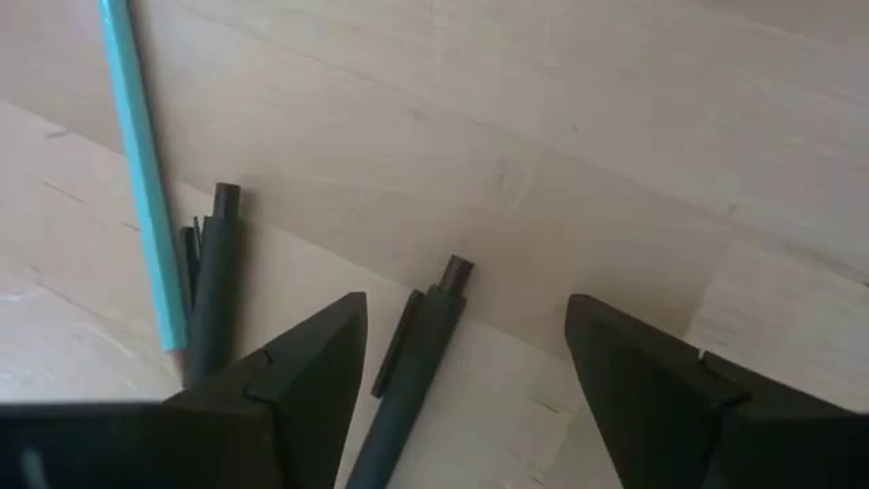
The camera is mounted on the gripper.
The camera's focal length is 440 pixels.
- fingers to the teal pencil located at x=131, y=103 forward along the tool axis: 29 millimeters
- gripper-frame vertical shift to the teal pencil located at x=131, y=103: up: 49 millimeters
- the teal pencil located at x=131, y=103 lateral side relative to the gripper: left
